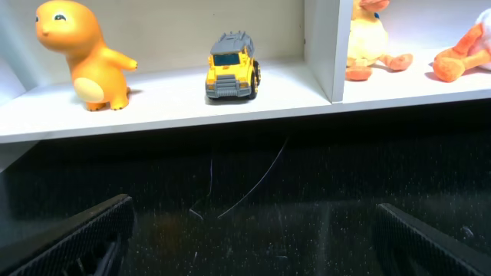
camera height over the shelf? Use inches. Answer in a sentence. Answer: It's 5.4in up.
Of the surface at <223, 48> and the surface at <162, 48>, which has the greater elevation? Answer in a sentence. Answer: It's the surface at <223, 48>.
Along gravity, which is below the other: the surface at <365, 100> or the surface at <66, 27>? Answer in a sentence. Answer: It's the surface at <365, 100>.
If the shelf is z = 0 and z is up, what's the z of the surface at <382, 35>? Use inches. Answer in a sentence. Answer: It's 1.8in up.
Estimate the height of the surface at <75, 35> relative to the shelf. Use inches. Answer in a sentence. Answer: Its height is 4.0in.
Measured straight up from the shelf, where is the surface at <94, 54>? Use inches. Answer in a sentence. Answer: It's 2.9in up.
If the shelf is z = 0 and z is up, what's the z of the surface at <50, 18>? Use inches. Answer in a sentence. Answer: Its height is 4.8in.
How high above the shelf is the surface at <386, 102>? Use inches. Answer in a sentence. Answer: It's 0.0in up.
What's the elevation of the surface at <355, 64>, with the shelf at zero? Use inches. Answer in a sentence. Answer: Its height is 0.6in.
